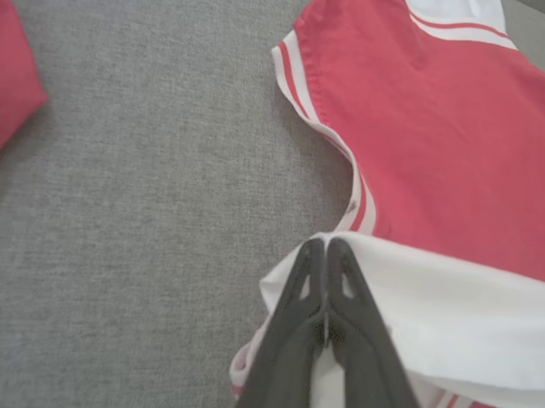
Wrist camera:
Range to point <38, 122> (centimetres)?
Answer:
15.0 centimetres from the camera.
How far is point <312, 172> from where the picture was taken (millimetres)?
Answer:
Around 172 millimetres.
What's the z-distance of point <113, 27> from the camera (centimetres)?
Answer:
Close to 17.5 centimetres.
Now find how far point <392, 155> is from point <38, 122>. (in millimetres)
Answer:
roughly 144 millimetres
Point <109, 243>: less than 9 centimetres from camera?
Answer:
No.
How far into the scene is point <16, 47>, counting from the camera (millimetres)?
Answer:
145 millimetres from the camera.
